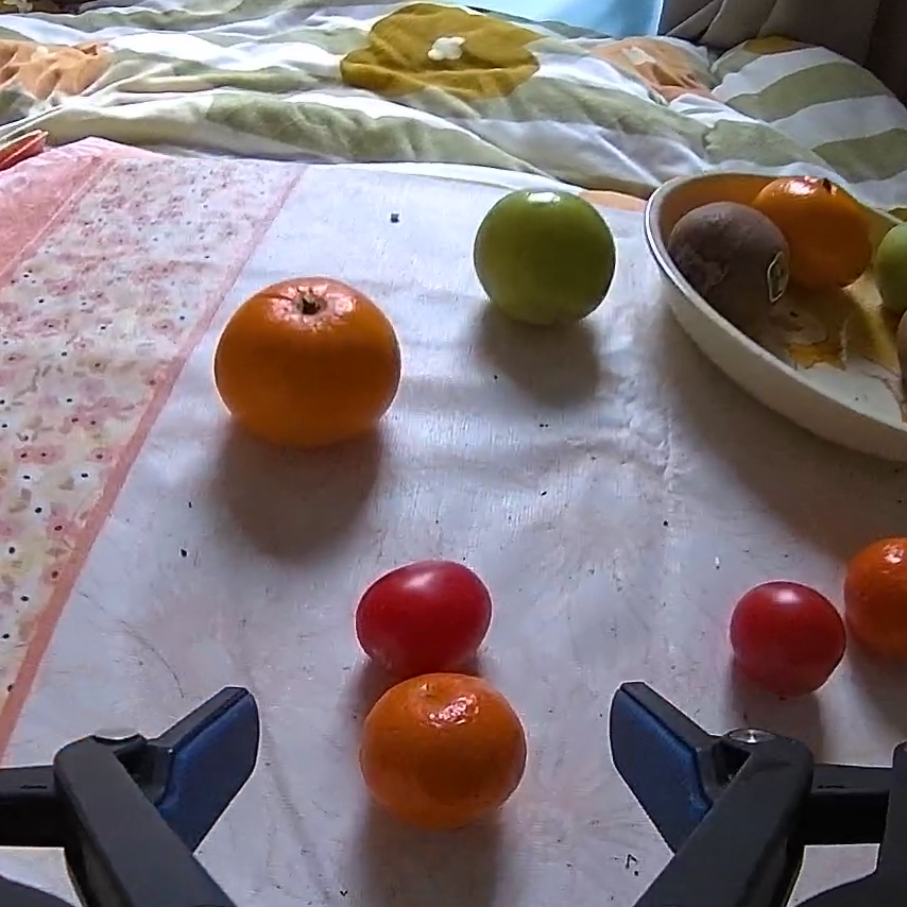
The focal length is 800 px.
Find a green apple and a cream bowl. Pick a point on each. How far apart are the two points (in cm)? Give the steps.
Green apple: at (543, 255), depth ≈ 28.2 cm
Cream bowl: at (673, 285), depth ≈ 28.3 cm
Difference across the image ≈ 5.1 cm
Depth difference = 28.3 − 28.2 = 0.1 cm
Distance = √(difference across the image² + depth difference²) = √(5.1² + 0.1²) = 5.1 cm
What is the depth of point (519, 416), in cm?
27.6
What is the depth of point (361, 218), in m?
0.36
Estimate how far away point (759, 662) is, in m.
0.20
